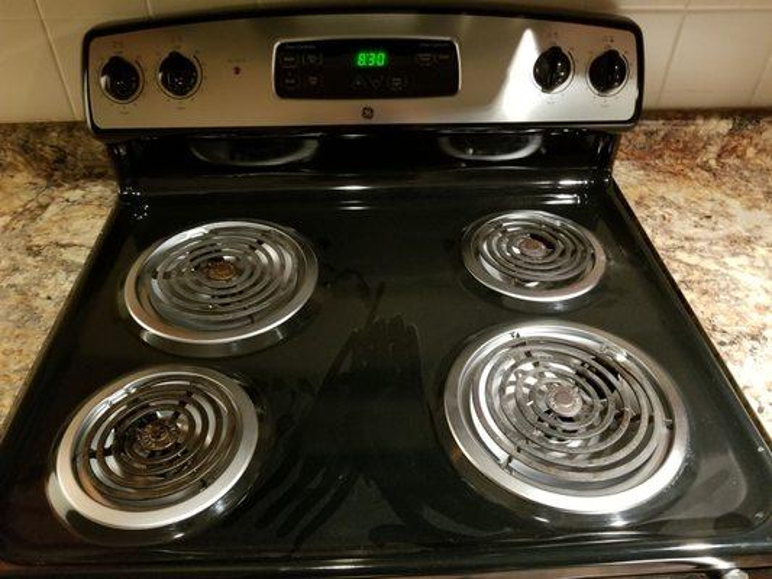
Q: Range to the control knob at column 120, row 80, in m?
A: About 1.330 metres from the camera.
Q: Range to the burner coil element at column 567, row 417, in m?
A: About 1.132 metres from the camera.
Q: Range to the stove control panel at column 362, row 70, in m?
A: About 1.331 metres from the camera.
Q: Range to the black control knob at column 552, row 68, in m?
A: About 1.345 metres from the camera.
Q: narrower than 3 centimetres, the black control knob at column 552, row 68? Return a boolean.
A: False
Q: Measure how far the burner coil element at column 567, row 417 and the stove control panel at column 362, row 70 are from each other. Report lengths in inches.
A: ~20.7 inches
